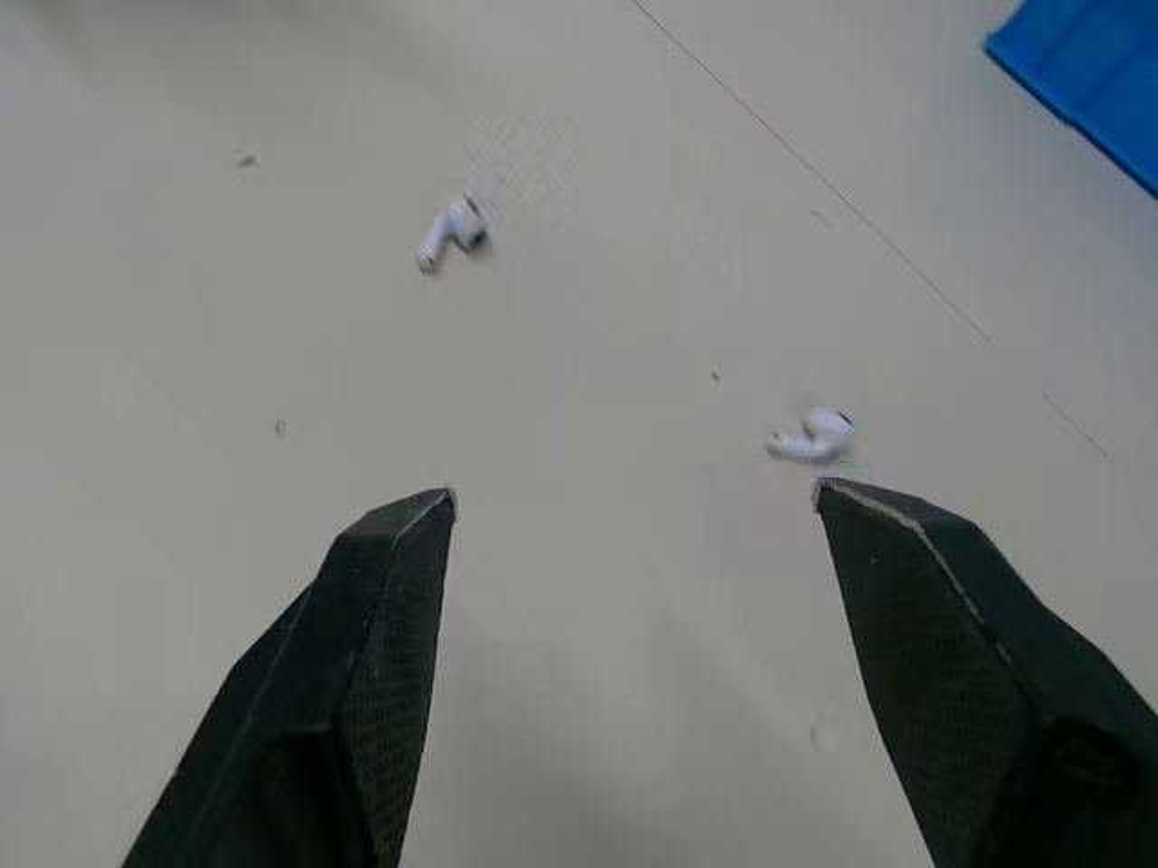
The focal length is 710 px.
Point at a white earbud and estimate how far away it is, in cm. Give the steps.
Pixel: (460, 225)
Edge pixels: (418, 249), (483, 217)
Size in pixels = sqrt((483 - 418)**2 + (249 - 217)**2) = 72 px
True size ~ 2.5 cm
Distance = focal length * true size / size in pixels = 710 * 2.5 / 72 = 24.7 cm
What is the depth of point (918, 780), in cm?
7.3
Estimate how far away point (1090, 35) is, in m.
0.398
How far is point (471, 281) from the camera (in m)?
0.242
